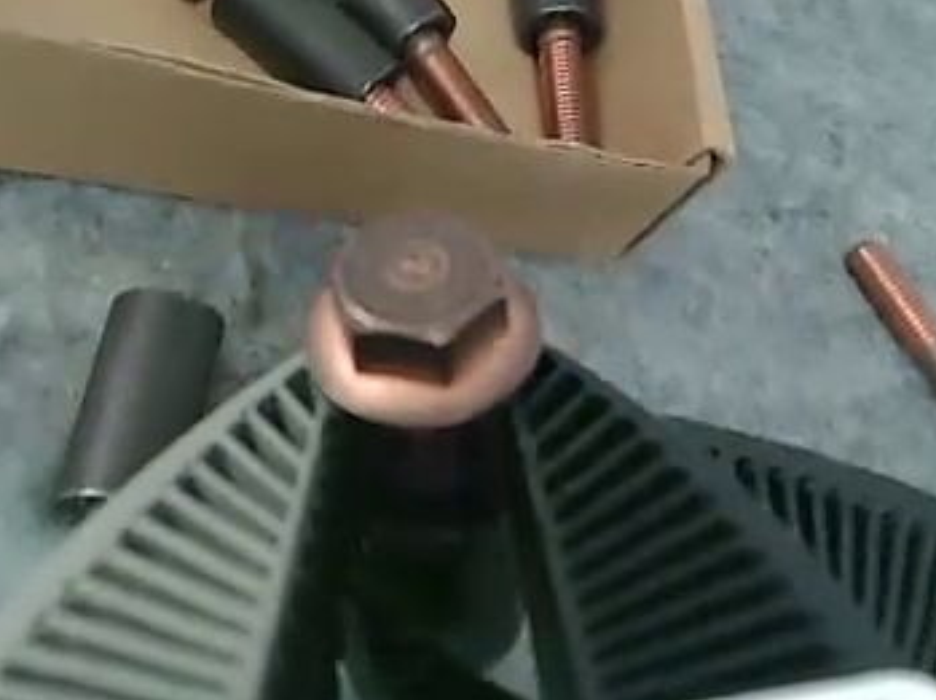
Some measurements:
The copper bolt located at (425, 320) has a depth from the camera of 10.8 centimetres.
A gripper closing on the copper bolt located at (425, 320) needs an opening of about 2.0 centimetres.
The loose sleeve located at (140, 392) lies at roughly 15.5 centimetres from the camera.
